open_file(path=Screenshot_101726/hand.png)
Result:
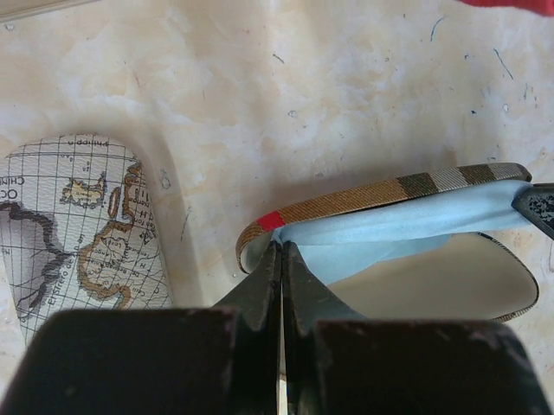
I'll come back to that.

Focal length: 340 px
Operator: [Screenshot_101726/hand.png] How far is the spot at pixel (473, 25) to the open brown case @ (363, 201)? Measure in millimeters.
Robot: About 156 mm.
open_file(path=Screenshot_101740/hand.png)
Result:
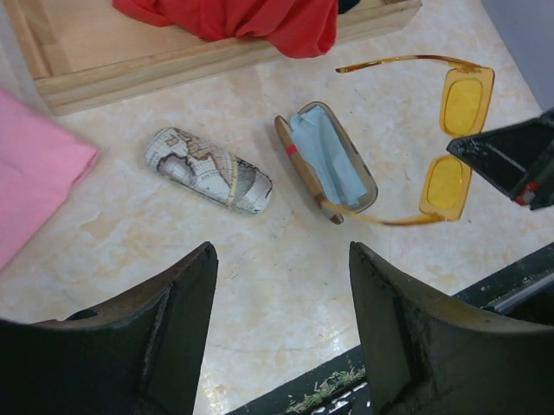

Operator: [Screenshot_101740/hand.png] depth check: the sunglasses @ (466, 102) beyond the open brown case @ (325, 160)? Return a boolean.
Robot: False
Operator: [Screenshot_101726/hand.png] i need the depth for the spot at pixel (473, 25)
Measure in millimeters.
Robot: About 213 mm.
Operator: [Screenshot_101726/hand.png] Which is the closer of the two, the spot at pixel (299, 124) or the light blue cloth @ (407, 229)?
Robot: The light blue cloth @ (407, 229).
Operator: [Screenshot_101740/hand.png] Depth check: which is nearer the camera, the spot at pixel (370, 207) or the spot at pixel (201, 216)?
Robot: The spot at pixel (201, 216).
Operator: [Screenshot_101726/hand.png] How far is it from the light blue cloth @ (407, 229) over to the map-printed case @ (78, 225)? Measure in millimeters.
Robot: About 143 mm.
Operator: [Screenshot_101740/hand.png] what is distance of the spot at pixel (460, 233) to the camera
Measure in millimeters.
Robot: About 511 mm.
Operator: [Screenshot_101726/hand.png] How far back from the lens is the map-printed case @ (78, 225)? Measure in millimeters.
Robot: About 137 mm.
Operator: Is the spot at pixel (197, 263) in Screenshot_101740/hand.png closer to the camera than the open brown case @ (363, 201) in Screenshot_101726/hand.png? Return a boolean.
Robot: True
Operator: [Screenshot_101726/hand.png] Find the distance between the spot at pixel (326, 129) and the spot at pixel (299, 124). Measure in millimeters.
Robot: About 17 mm.
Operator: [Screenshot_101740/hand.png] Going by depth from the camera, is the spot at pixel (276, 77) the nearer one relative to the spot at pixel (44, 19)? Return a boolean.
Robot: False
